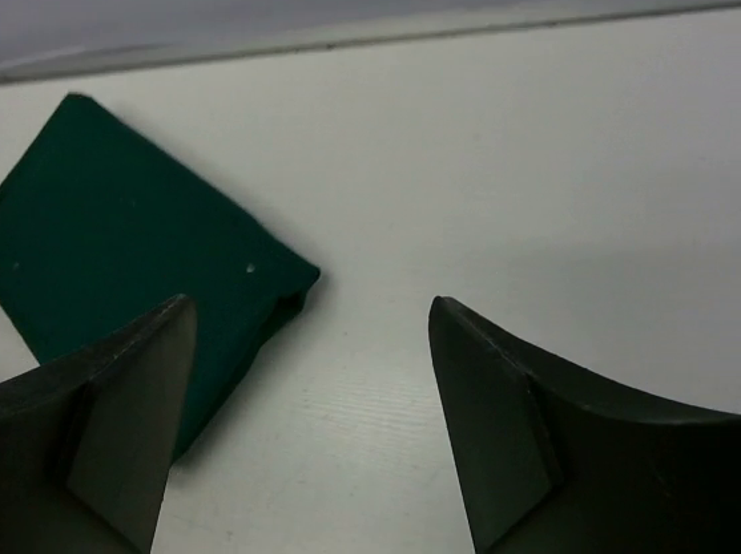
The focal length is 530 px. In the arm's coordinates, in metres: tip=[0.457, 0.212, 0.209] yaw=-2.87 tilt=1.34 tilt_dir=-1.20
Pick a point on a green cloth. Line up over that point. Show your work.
Green cloth: pixel (97, 229)
Spot straight below the gripper: (437, 395)
Offset right in the image: about -0.248 m
Offset up in the image: about 0.137 m
Image right, in the arm's axes = (cos(yaw), sin(yaw)) = (cos(-2.87), sin(-2.87)) = (-0.963, -0.268)
Image up, in the arm's axes = (-sin(yaw), cos(yaw)) = (0.268, -0.963)
Move = offset right * image right + offset up * image up = -0.248 * (-0.963, -0.268) + 0.137 * (0.268, -0.963) = (0.276, -0.065) m
New position = tip + move = (0.457, 0.212) + (0.276, -0.065) = (0.733, 0.147) m
Length of the move = sqrt(0.276^2 + (-0.065)^2) = 0.284 m
Lined up already (within 0.02 m)? 0.284 >= 0.02, so no
